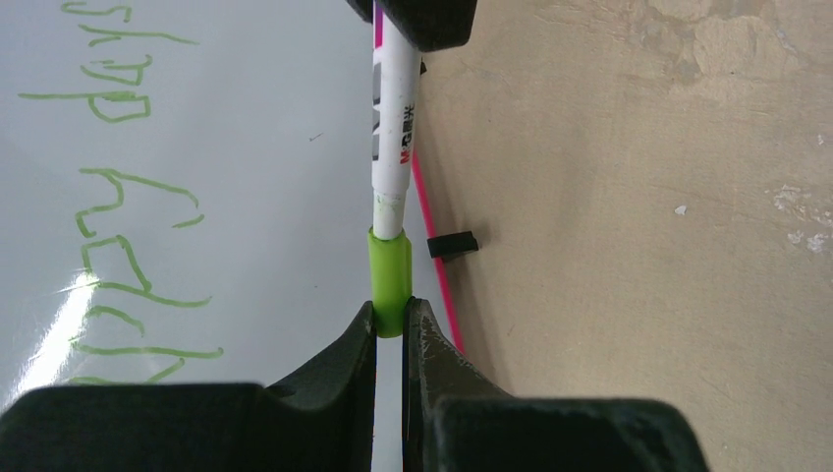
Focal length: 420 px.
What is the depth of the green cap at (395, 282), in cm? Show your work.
Physical size ≈ 1.2 cm
Opposite edges: (371, 283), (411, 282)
Apparent size = √((411 − 371)² + (283 − 282)²) = 40 px
Depth = focal length × physical size / apparent size = 420 × 1.2 / 40 = 12.6 cm
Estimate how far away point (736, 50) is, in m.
0.231
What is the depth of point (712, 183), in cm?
22.9
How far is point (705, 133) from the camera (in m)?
0.234
